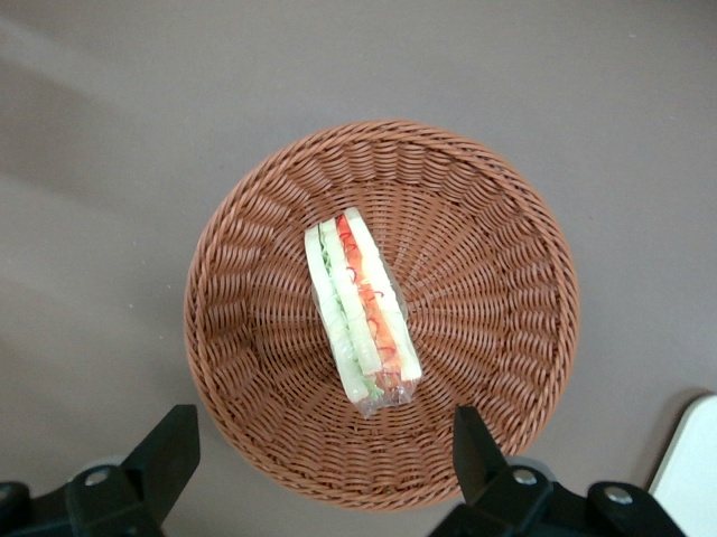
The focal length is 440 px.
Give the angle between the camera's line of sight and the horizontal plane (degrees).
About 86°
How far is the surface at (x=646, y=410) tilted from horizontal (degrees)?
About 0°
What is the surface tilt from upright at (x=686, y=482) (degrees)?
About 90°
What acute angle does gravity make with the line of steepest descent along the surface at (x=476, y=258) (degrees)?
About 81°
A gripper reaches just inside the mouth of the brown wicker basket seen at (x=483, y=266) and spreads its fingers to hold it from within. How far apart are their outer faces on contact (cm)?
About 27.3 cm
